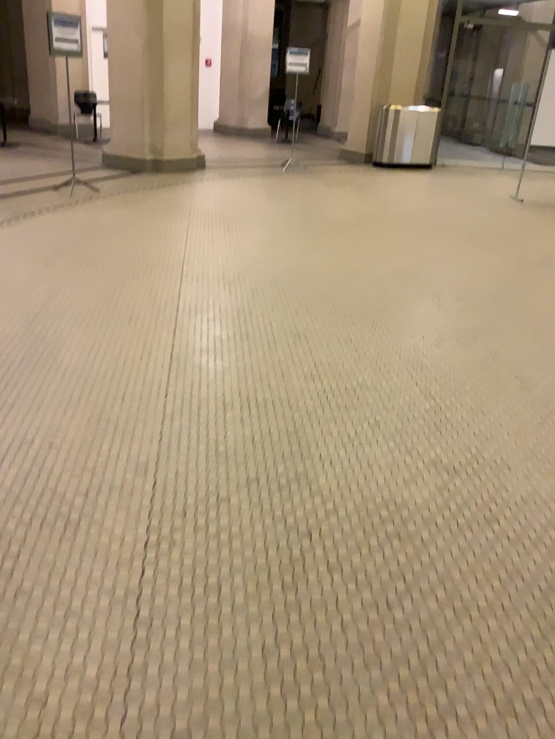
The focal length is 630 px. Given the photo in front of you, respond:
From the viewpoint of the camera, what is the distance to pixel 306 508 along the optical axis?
235 cm

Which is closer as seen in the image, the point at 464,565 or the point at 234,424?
the point at 464,565

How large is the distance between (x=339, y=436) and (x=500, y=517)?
0.77 m

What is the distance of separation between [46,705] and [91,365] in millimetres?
2001

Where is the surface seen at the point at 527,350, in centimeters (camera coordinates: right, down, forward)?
(156, -12, 397)

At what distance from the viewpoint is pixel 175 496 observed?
2.36 metres

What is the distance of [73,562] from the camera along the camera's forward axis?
2019 mm

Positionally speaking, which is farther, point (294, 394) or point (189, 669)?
point (294, 394)

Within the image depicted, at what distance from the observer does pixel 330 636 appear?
1821mm

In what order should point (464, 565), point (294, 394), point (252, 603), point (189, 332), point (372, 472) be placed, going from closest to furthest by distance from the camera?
point (252, 603)
point (464, 565)
point (372, 472)
point (294, 394)
point (189, 332)

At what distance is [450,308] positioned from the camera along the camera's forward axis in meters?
4.58

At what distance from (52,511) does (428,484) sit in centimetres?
143

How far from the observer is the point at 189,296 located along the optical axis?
442 centimetres

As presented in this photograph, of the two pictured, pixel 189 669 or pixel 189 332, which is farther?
pixel 189 332

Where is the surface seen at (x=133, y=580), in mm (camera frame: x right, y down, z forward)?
(-445, 650, 1964)

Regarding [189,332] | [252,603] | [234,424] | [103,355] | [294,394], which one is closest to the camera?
[252,603]

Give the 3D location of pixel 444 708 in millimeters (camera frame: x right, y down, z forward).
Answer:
(427, 870, 1639)

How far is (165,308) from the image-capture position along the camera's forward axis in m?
4.18

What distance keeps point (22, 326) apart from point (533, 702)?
3.21 metres

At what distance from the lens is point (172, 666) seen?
1.70 m

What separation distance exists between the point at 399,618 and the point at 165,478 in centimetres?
102

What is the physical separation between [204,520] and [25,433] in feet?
3.16

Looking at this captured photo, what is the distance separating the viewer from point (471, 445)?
112 inches
